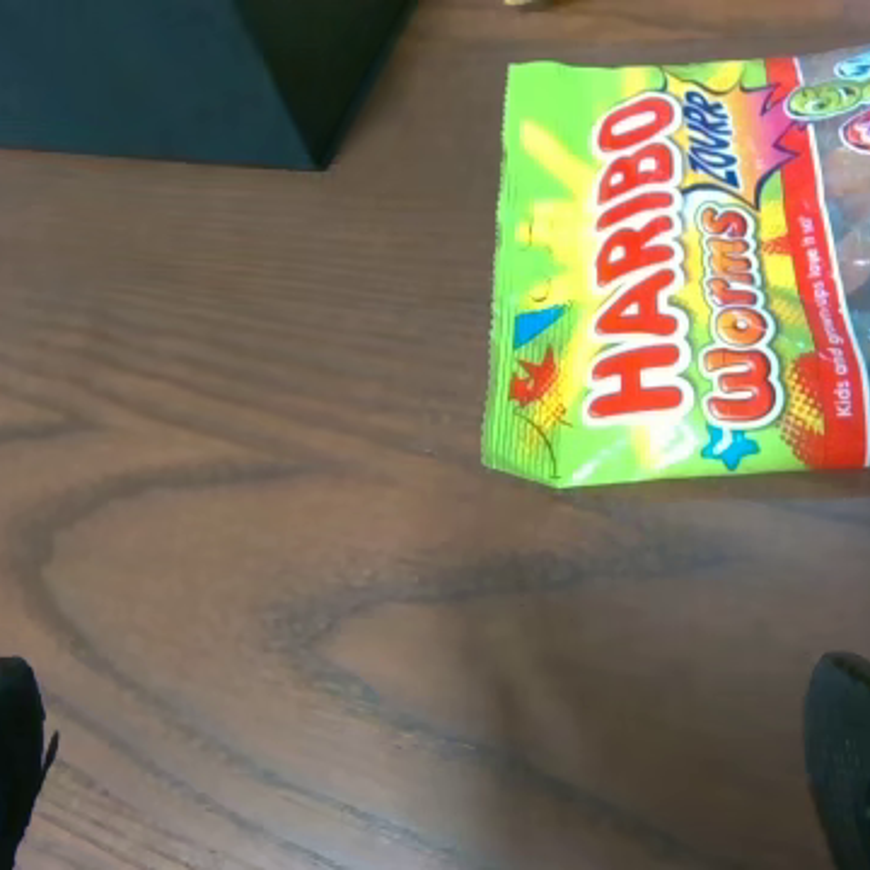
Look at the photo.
How far forward until the jaws are level with the crinkly yellow packet? Answer in a sentence.
In the gripper's forward direction, the gap from the tips to the crinkly yellow packet measures 119mm.
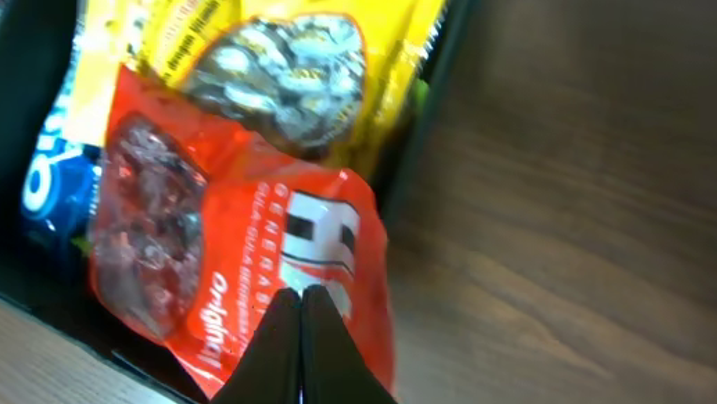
How far forward until the jaws are level with the red snack packet at (232, 222)? Answer in a sentence.
In the gripper's forward direction, the gap from the tips to the red snack packet at (232, 222) measures 42mm.
